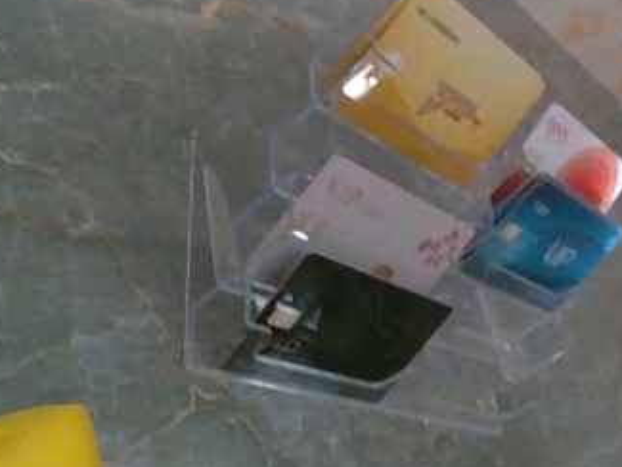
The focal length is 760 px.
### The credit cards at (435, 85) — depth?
Maybe 0.281 m.

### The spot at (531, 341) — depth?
Maybe 0.466 m.

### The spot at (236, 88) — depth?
Maybe 0.348 m.

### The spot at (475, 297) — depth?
Maybe 0.339 m.

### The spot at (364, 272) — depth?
Maybe 0.277 m.

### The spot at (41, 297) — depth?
Maybe 0.242 m.

